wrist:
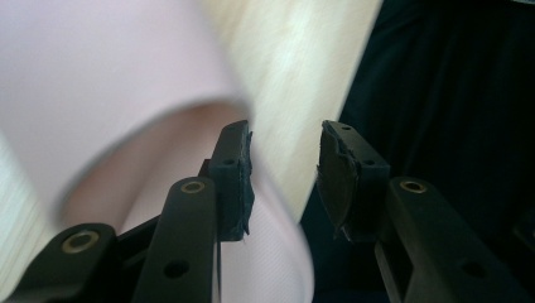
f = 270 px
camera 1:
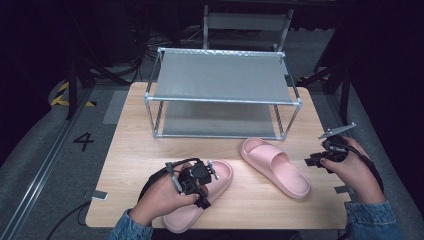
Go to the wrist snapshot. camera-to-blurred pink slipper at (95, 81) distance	14.3 centimeters
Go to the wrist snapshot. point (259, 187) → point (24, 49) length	14.0 centimeters
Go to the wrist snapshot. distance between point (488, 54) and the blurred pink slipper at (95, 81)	28.0 centimeters
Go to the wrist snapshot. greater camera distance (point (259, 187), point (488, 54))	Point (488, 54)
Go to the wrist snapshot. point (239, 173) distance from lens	8.2 centimeters
